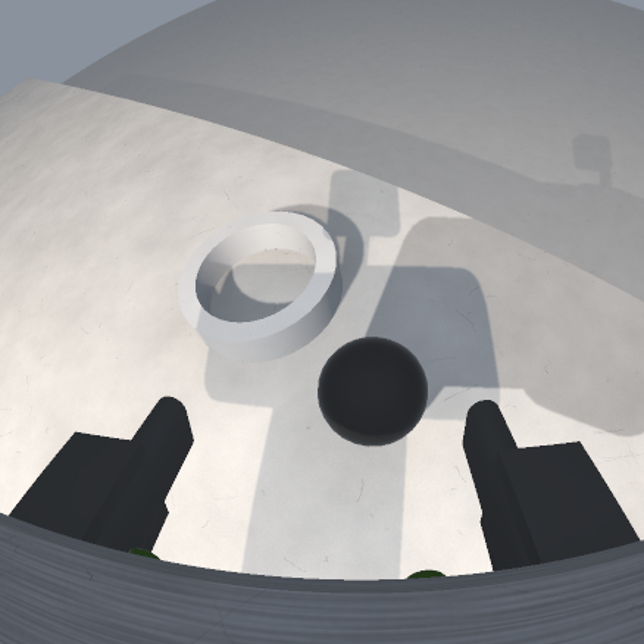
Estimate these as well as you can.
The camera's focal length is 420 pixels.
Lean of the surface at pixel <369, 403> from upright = 55°
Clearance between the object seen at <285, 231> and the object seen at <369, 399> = 3.2 cm
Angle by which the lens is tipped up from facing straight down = 35°
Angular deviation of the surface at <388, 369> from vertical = 69°
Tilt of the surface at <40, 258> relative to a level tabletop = 0°
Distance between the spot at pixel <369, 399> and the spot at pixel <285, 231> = 14.3 cm
